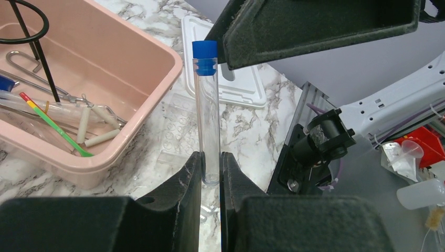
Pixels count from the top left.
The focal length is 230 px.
Query: From where this photo was taken, how far away is the surface at (97, 184)?
Result: Relative to the camera, the surface at (97, 184) sits at a depth of 0.327 m.
Query: Given 0.07 m, is the blue-capped tube seen at (208, 115) nearer the camera than that?
Result: no
Query: Along the viewing direction, how far away is the surface at (158, 12)?
Result: The surface at (158, 12) lies at roughly 0.606 m from the camera.
Query: depth of the surface at (135, 180)
Result: The surface at (135, 180) appears at a camera distance of 0.355 m.
Query: depth of the surface at (377, 115)
Result: From the lens, the surface at (377, 115) is about 0.395 m away.
Query: please estimate depth for the surface at (142, 71)
Result: The range from the camera to the surface at (142, 71) is 0.366 m.
